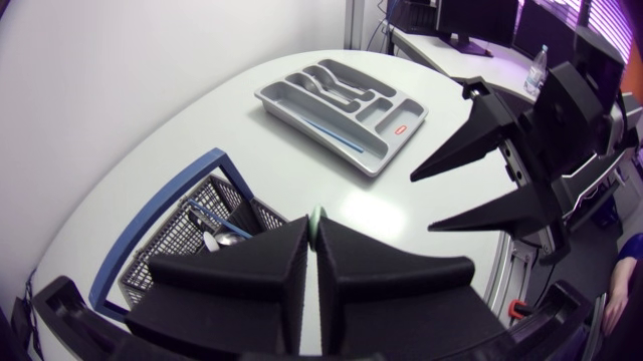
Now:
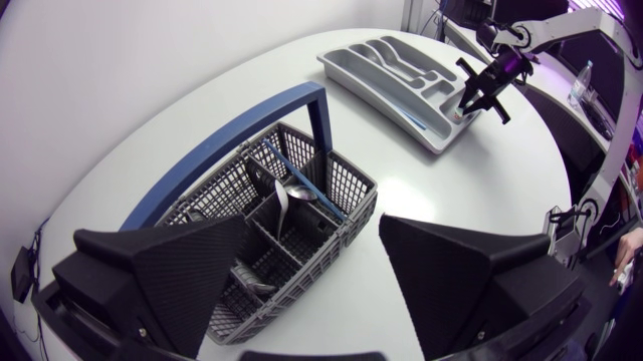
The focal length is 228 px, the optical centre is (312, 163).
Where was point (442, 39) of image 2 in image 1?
[391, 48]
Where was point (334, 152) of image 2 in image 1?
[255, 199]
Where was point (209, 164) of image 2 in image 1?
[142, 235]
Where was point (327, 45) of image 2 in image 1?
[266, 78]
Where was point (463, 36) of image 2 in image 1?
[410, 44]
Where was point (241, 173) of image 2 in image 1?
[186, 223]
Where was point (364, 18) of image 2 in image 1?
[307, 40]
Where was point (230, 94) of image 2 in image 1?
[179, 139]
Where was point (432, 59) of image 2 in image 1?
[371, 77]
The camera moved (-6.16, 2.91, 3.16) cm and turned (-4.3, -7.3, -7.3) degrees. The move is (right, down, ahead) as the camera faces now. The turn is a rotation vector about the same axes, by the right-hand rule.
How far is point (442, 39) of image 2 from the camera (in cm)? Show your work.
Same point in image 1: (391, 48)
Lens distortion: too large to triangulate
Estimated depth ≈ 110.1 cm
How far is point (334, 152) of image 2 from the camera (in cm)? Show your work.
Same point in image 1: (255, 199)
Lens distortion: small
With the camera's turn undone = (255, 199) rotated by (4.3, 7.3, 7.3) degrees = (282, 176)
Shift in x = 282 - 334 = -52 px
Pixels from centre = 282 - 312 = -30 px
Depth = (focal length × move right - pixels from centre × move ahead) / shift = (228 × (-6.16) - (-30) × 3.16) / (-52) = (-1404.48 - (-94.8)) / (-52) = -1309.68 / (-52) = 25.2 cm
